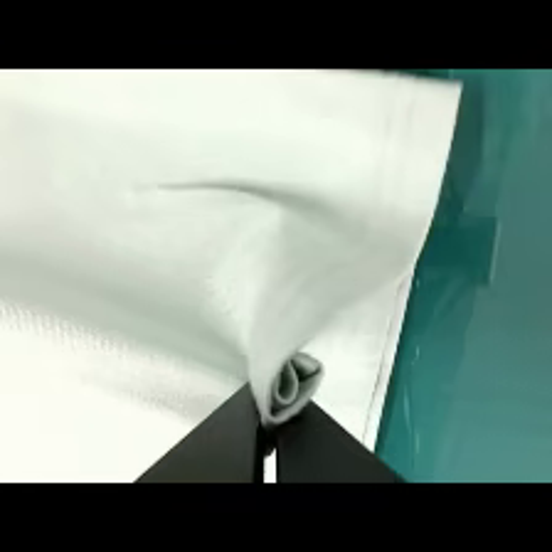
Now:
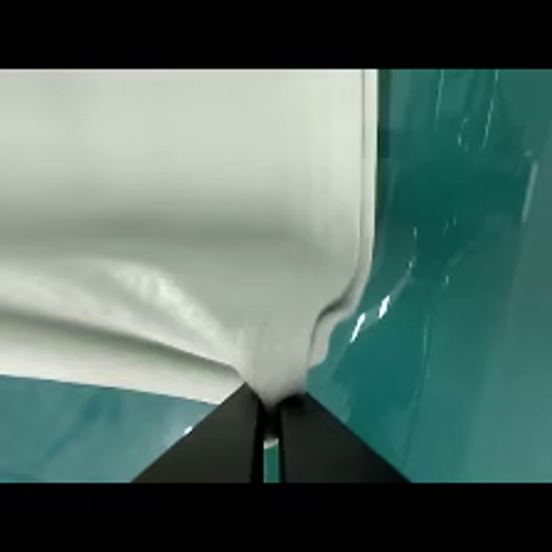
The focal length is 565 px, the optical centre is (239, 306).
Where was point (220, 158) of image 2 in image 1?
out of view
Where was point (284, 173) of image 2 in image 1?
out of view
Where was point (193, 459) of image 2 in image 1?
on the gripper
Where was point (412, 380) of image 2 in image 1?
out of view
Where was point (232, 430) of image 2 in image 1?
on the gripper
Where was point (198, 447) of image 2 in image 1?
on the gripper
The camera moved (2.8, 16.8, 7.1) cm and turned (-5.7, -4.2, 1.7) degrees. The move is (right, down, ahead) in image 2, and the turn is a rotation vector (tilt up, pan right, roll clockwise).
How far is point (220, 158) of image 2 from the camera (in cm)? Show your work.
Same point in image 1: out of view, so can't triangulate
Depth ~ 23.8 cm
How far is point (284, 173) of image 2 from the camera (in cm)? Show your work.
Same point in image 1: out of view, so can't triangulate
Depth ~ 23.8 cm
